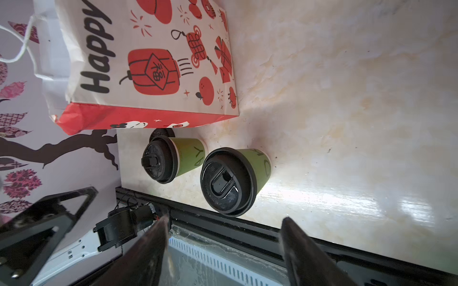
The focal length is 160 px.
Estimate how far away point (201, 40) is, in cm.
23.7
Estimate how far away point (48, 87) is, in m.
0.20
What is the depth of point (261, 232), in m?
0.32
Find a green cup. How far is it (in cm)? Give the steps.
Pixel: (172, 156)
Endpoints: (144, 169), (198, 139)
Size in pixels = sqrt((198 - 144)^2 + (169 - 139)^2) = 62 px
True size: about 12.4 cm
Distance from the camera = focal length * true size / size in pixels = 160 * 12.4 / 62 = 32.0 cm
